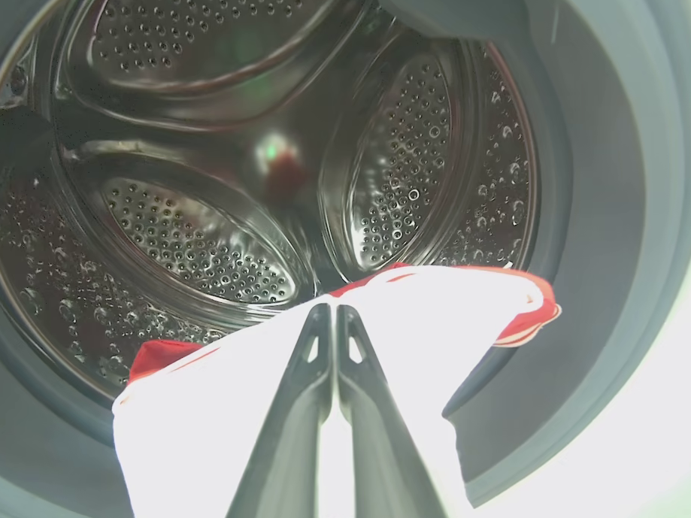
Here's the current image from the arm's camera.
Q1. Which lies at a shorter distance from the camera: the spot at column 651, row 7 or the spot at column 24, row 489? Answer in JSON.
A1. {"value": "spot at column 651, row 7"}

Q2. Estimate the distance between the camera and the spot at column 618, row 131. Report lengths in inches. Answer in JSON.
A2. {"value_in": 4.7}

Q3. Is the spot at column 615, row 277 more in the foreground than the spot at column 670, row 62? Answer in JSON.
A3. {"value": false}

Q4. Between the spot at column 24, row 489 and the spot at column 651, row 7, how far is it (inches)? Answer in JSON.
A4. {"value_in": 11.5}

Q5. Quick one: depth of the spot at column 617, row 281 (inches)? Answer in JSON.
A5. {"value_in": 5.6}

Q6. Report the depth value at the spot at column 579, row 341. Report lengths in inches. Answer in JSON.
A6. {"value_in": 6.4}

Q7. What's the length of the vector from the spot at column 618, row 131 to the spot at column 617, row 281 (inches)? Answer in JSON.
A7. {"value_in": 2.2}

